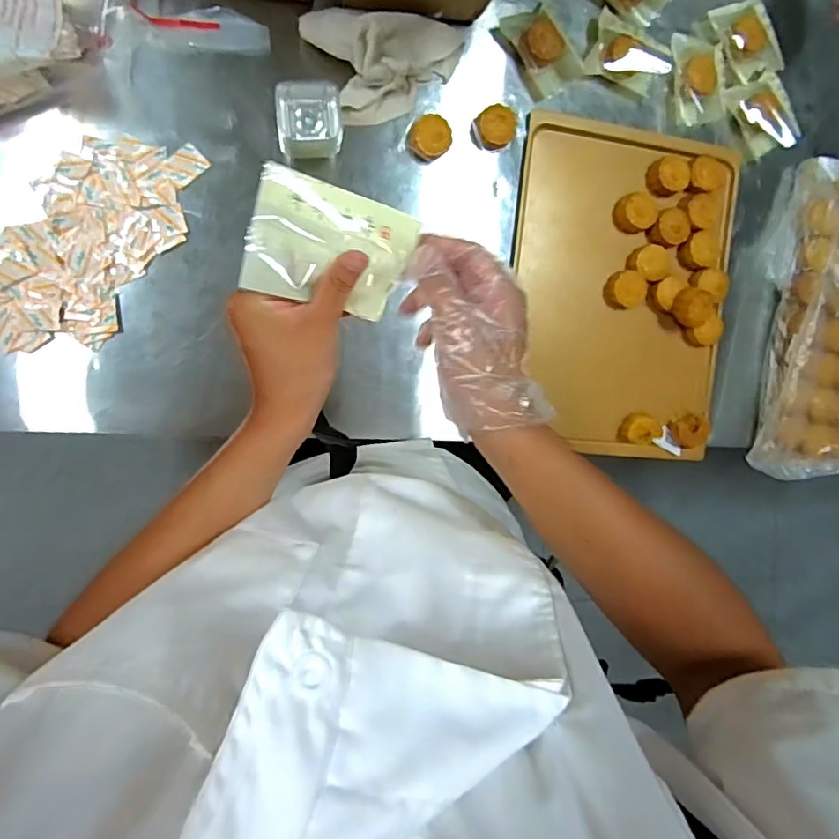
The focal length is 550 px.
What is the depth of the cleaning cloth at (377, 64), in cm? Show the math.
Opposite edges: (298, 30), (468, 30)
Actual size ~ 19.6 cm
Size in the image = 468 - 298 = 170 px
Distance = focal length * actual size / size in the image = 550 * 19.6 / 170 = 63.4 cm
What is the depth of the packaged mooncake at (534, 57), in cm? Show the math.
Opposite edges: (516, 14), (560, 90)
Actual size ~ 11.1 cm
Size in the image = sqrt((560 - 516)**2 + (90 - 14)**2) = 88 px
Distance = focal length * actual size / size in the image = 550 * 11.1 / 88 = 69.4 cm
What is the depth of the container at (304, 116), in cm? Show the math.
Opposite edges: (308, 80), (308, 160)
Actual size ~ 8.9 cm
Size in the image = 160 - 80 = 80 px
Distance = focal length * actual size / size in the image = 550 * 8.9 / 80 = 61.2 cm
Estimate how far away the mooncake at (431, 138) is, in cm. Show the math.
Opposite edges: (428, 113), (428, 163)
Actual size ~ 6.1 cm
Size in the image = 163 - 113 = 50 px
Distance = focal length * actual size / size in the image = 550 * 6.1 / 50 = 67.1 cm
